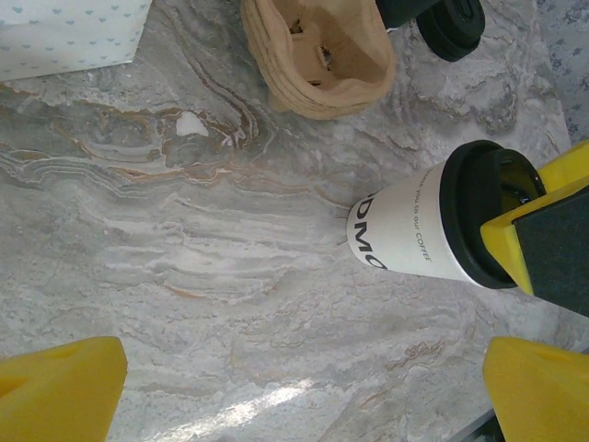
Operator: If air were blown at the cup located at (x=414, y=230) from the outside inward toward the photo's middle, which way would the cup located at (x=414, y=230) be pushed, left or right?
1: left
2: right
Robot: 1
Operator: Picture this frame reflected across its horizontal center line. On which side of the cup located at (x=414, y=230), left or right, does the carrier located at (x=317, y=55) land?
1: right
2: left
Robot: 2
